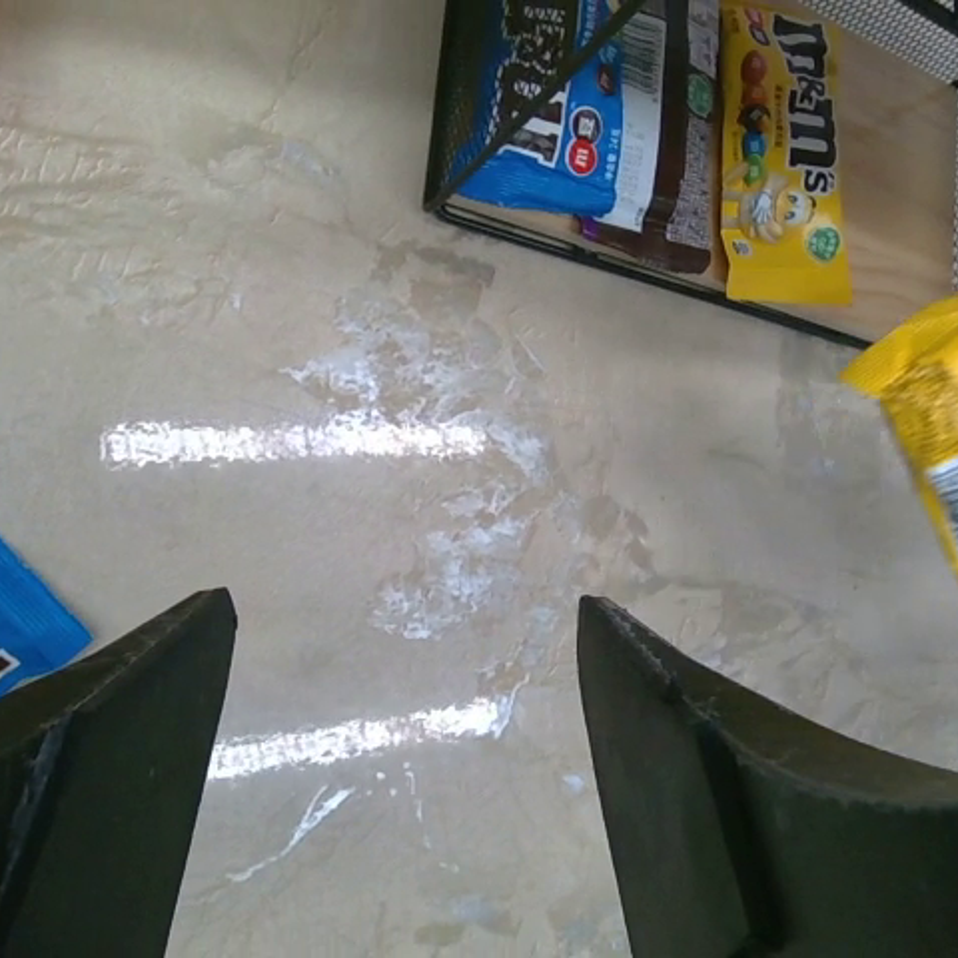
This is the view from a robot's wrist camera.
Suppose a robot must pull the yellow packet located at [781, 180], not push it, so it ends up further off-centre in the image. Which side of the yellow packet located at [781, 180] should the gripper hold, left or right?
Answer: right
Of the gripper's left or right sides in the wrist camera view, which one has the yellow packet located at [781, 180]?
Answer: right
